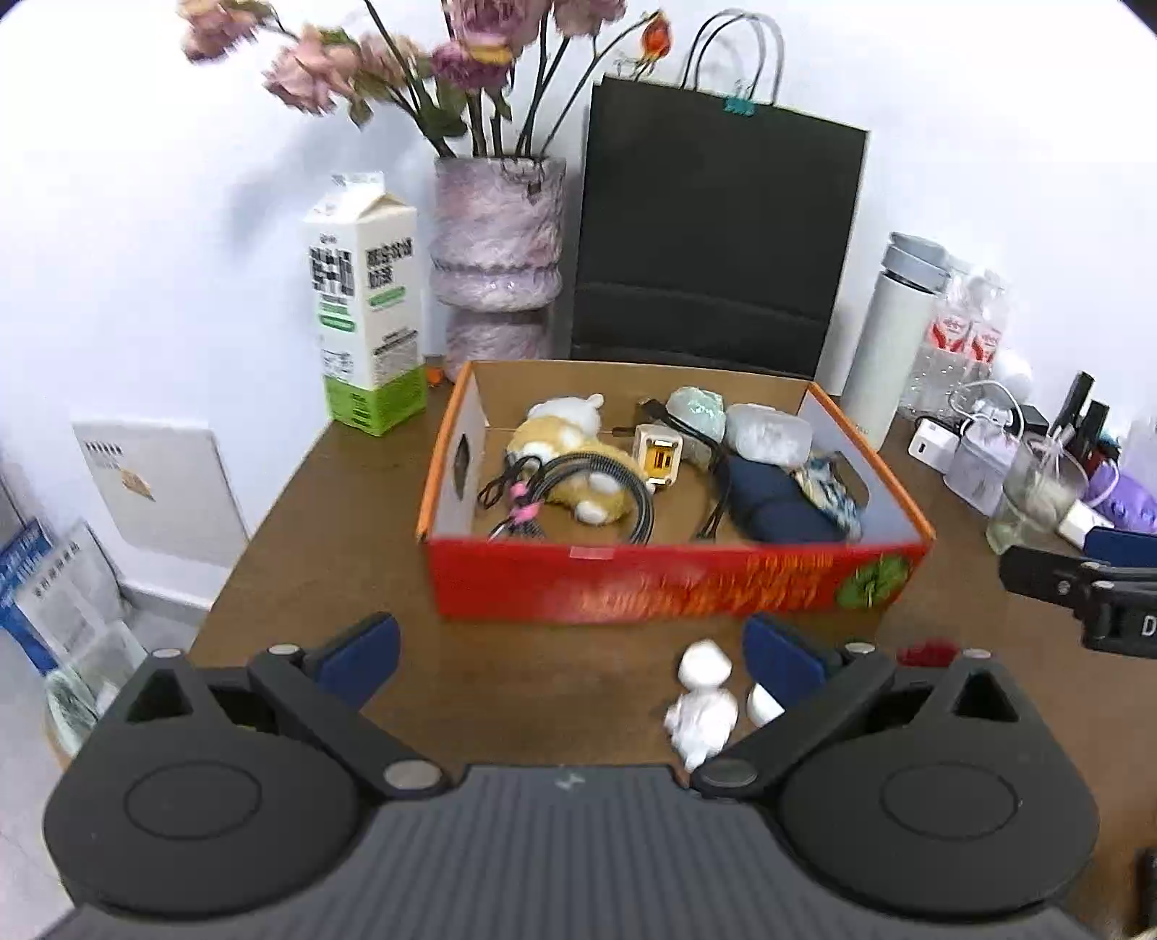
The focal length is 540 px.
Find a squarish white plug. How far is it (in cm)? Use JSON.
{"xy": [659, 456], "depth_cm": 41.3}
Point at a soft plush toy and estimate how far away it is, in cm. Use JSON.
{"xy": [569, 443], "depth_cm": 38.5}
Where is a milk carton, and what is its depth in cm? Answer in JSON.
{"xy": [366, 304], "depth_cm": 40.0}
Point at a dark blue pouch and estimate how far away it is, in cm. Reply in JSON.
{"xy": [774, 503], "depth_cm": 38.1}
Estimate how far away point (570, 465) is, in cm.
36.9
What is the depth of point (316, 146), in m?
0.493
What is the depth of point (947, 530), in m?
0.430
